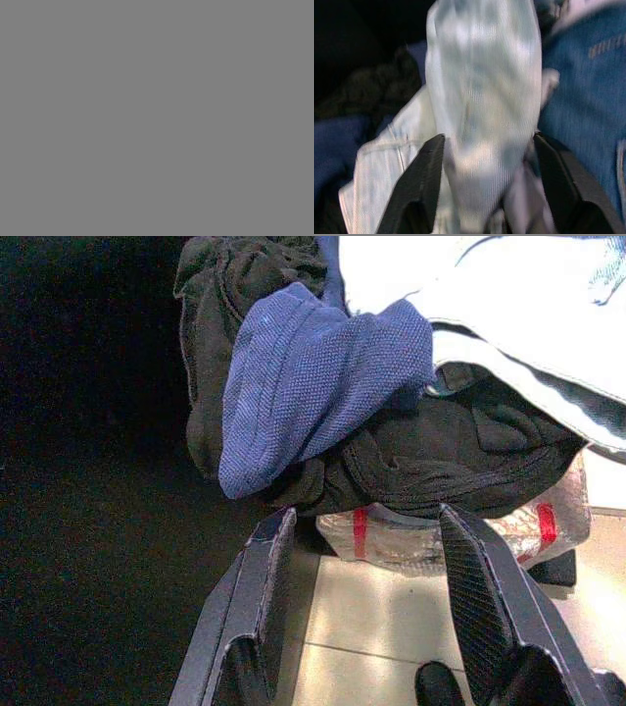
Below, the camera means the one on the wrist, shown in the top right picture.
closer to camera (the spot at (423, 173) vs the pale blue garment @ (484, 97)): the spot at (423, 173)
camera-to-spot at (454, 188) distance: 4.2 inches
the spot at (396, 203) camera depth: 2.6 inches
